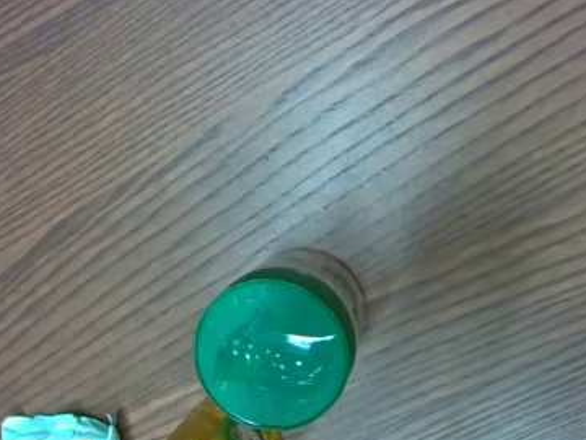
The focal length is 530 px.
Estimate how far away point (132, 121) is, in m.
0.285
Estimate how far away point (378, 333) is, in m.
0.292
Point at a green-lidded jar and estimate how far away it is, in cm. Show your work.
Position in the image: (280, 323)
Edge pixels: (231, 285), (339, 393)
Size in pixels = √((339 - 231)² + (393 - 285)²) = 153 px
Real size ≈ 6.1 cm
Depth = focal length · real size / size in pixels = 530 · 6.1 / 153 = 21.1 cm
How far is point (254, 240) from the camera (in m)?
0.290
